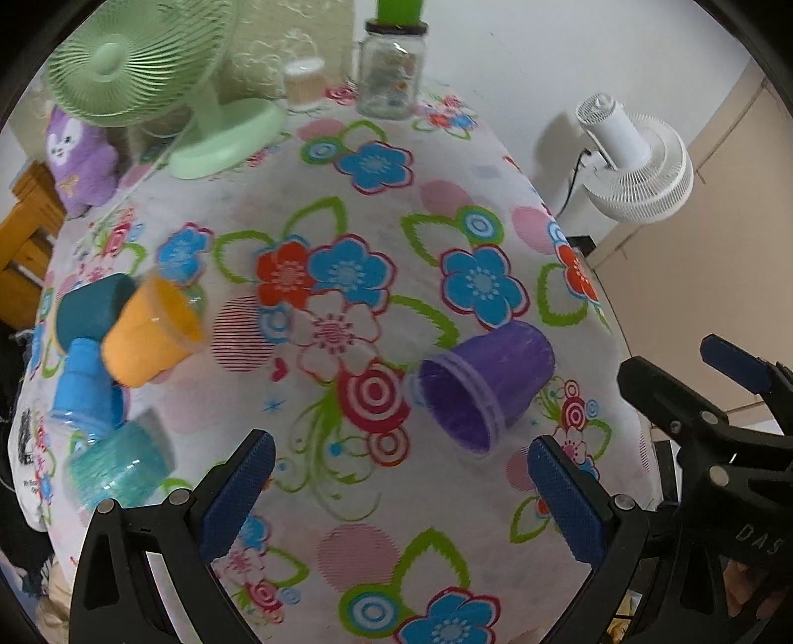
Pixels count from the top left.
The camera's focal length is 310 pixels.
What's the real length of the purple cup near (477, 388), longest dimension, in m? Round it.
0.09 m
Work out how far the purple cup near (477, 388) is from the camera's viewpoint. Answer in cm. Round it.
14 cm
